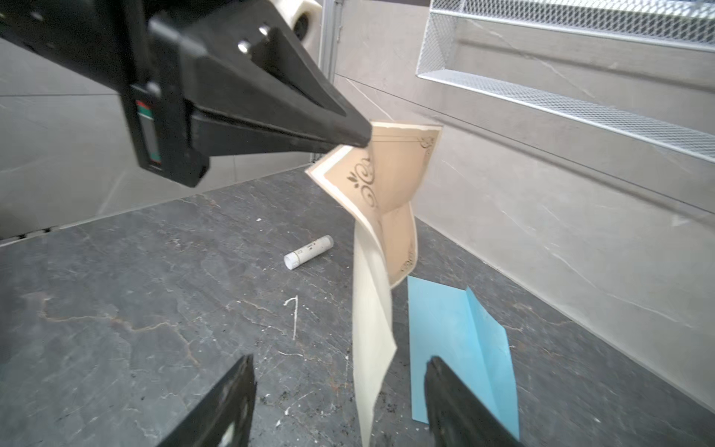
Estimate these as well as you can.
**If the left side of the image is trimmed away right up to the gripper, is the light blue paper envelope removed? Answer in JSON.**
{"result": "no"}

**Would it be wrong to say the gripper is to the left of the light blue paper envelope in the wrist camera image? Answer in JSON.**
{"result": "no"}

